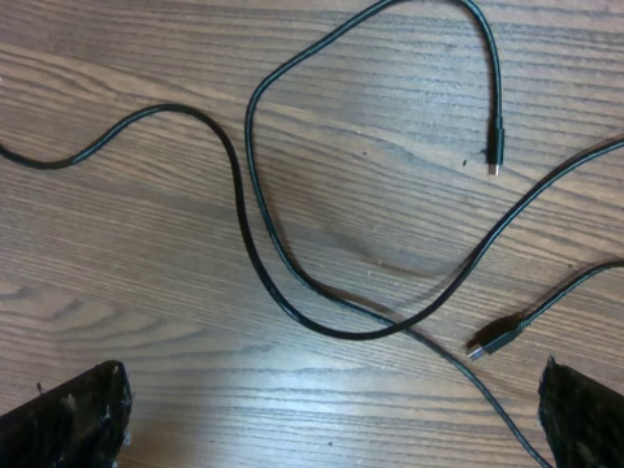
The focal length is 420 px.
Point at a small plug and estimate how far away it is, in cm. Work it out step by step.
Position in the image: (503, 329)
Endpoints: (468, 354), (523, 317)
Apparent size = √((523 − 468)² + (354 − 317)²) = 66 px
True size ≈ 4.6 cm
Distance = focal length × true size / apparent size = 420 × 4.6 / 66 = 29.3 cm
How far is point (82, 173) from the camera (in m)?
0.28
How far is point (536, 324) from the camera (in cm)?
29.8
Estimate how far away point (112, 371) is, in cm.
8.9
